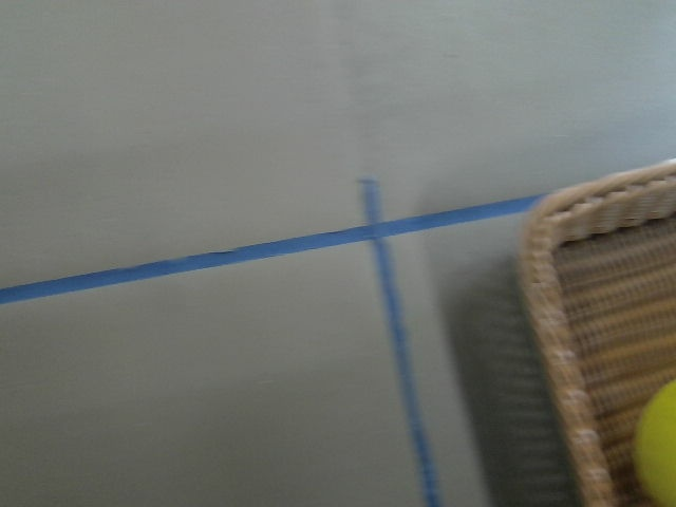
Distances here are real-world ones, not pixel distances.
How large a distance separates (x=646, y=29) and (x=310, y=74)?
24.7 centimetres

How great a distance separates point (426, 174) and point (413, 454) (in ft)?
0.62

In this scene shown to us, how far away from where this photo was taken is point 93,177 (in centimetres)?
31.8

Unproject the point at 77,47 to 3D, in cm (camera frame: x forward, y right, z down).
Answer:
(31.8, -17.0, -13.6)

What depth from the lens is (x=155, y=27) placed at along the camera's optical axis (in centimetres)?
32.3

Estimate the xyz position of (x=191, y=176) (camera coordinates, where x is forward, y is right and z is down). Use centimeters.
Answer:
(32.4, -9.7, -5.2)

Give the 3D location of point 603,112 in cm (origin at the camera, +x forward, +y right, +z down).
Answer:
(34.9, 18.9, -10.3)

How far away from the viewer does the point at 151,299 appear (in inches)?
12.61

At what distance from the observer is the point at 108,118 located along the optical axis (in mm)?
319

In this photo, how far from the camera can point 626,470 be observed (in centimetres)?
33.2

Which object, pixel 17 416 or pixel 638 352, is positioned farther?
pixel 638 352

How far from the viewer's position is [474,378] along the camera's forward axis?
1.079 feet

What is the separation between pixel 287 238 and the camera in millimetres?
328

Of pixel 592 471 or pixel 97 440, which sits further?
pixel 97 440

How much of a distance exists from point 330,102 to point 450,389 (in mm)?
209

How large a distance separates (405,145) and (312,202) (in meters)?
0.07

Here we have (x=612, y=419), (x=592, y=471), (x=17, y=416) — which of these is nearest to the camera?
(x=592, y=471)

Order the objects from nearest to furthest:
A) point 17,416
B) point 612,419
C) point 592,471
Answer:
1. point 592,471
2. point 17,416
3. point 612,419

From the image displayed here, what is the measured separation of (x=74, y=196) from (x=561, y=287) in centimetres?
32.7

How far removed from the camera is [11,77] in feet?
1.03

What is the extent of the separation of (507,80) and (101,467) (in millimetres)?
375

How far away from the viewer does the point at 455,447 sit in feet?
1.07

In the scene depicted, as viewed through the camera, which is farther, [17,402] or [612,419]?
[612,419]
